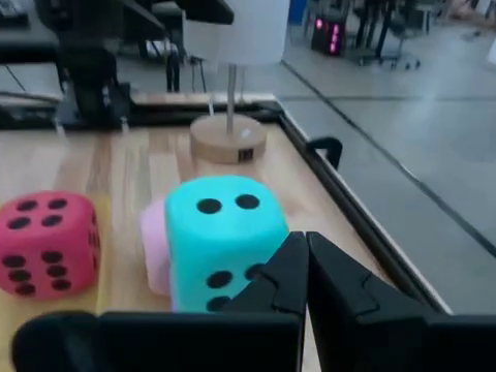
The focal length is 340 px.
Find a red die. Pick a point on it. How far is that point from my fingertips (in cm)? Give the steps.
Where the fingertips would meet: at (307, 243), depth ≈ 10.9 cm
Red die: at (41, 241), depth ≈ 29.1 cm
Forward = object depth - fingertip depth = 29.1 - 10.9 = 18.2 cm
Right of the fingertips ≈ -21.4 cm
Down from the fingertips ≈ 2.9 cm
Total distance = sqrt(forward^2 + right^2 + down^2) = sqrt(18.2^2 + (-21.4)^2 + 2.9^2) = 28.2 cm
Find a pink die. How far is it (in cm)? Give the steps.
Pixel: (152, 220)
Edges: (151, 204), (159, 294)
Span in pixels = sqrt((159 - 151)^2 + (294 - 204)^2) = 90 px
Physical span ≈ 9.0 cm
Depth = focal length * physical span / span in pixels = 340 * 9.0 / 90 = 34.0 cm
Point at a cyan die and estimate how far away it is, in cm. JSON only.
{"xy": [227, 230], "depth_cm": 21.1}
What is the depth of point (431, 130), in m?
2.954
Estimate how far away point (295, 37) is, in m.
5.286
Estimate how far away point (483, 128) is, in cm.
312.6
